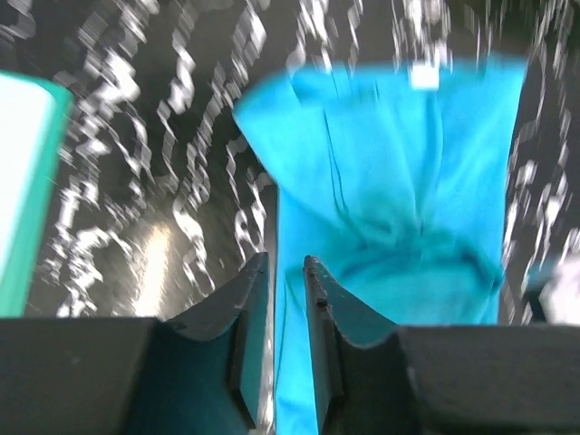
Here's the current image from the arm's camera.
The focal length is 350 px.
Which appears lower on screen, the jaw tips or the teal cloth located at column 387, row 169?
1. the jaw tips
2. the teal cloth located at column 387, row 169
1
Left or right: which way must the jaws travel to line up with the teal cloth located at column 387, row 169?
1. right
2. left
1
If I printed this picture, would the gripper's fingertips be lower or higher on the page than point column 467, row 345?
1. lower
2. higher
2
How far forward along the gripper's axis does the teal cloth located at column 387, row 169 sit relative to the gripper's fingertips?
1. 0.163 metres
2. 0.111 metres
1
